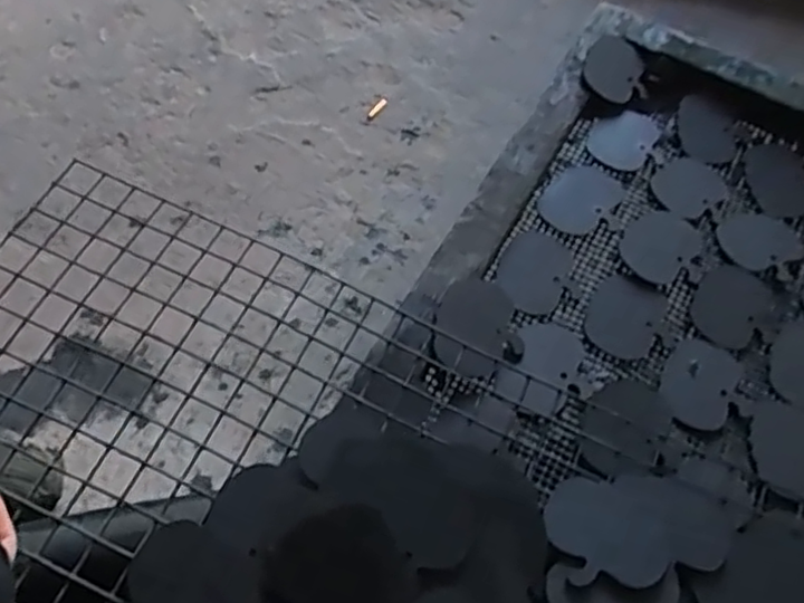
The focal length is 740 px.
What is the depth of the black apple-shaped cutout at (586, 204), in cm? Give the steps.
Endpoints: (538, 200), (622, 200)
True size ≈ 7.4 cm
Size in the image = 622 - 538 = 84 px
Depth = focal length * true size / size in the image = 740 * 7.4 / 84 = 65.2 cm
